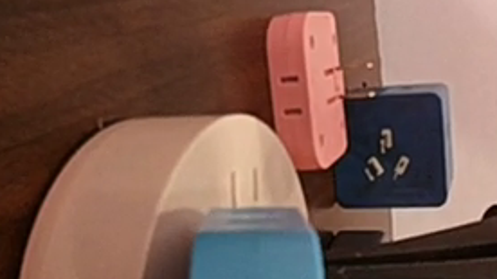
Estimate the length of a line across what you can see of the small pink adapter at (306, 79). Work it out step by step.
Real size: about 6.3 cm
Edges: (299, 12), (316, 170)
Size in pixels = sqrt((316 - 299)^2 + (170 - 12)^2) = 159 px
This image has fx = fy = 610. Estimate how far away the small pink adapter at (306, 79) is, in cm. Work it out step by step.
Depth = focal length * real size / size in pixels = 610 * 6.3 / 159 = 24.2 cm
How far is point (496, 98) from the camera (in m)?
0.49
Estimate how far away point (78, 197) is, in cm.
11.2
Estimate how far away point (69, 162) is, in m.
0.12
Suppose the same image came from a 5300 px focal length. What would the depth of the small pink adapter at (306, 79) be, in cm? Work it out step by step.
Depth = focal length * real size / size in pixels = 5300 * 6.3 / 159 = 210.0 cm
